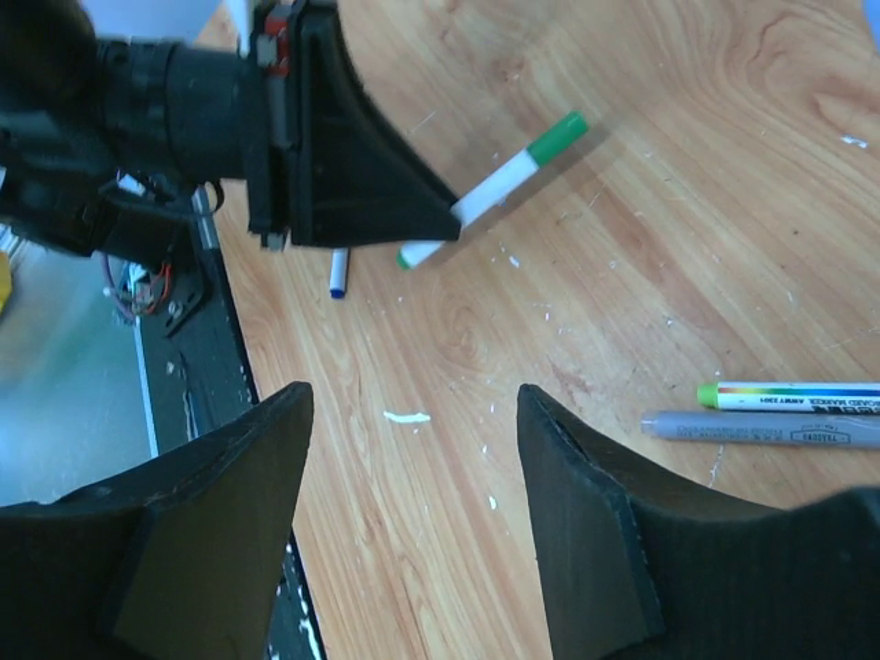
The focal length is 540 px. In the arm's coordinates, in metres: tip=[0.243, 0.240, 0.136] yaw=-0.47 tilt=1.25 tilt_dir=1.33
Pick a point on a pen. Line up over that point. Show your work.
Pen: pixel (704, 426)
Going straight down, the gripper lands at: (572, 438)
Error right in the image ≈ 0.057 m
Error up in the image ≈ 0.000 m
Image right, in the arm's axes = (cos(yaw), sin(yaw)) = (cos(-0.47), sin(-0.47)) = (0.892, -0.453)
Image up, in the arm's axes = (-sin(yaw), cos(yaw)) = (0.453, 0.892)
Move = error right · image right + error up · image up = 0.057 · (0.892, -0.453) + 0.000 · (0.453, 0.892) = (0.051, -0.026) m
Goal = tip + move = (0.243, 0.240) + (0.051, -0.026) = (0.294, 0.214) m
Distance to move = √(0.051² + (-0.026)²) = 0.057 m
Lined up already (within 0.02 m)? 0.057 ≥ 0.02, so no
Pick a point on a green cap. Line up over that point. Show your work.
Green cap: pixel (572, 127)
Going straight down, the gripper lands at: (572, 438)
Error right in the image ≈ 0.023 m
Error up in the image ≈ 0.142 m
Image right, in the arm's axes = (cos(yaw), sin(yaw)) = (cos(-0.47), sin(-0.47)) = (0.892, -0.453)
Image up, in the arm's axes = (-sin(yaw), cos(yaw)) = (0.453, 0.892)
Move = error right · image right + error up · image up = 0.023 · (0.892, -0.453) + 0.142 · (0.453, 0.892) = (0.085, 0.116) m
Goal = tip + move = (0.243, 0.240) + (0.085, 0.116) = (0.328, 0.356) m
Distance to move = √(0.085² + 0.116²) = 0.144 m
Lined up already (within 0.02 m)? 0.144 ≥ 0.02, so no
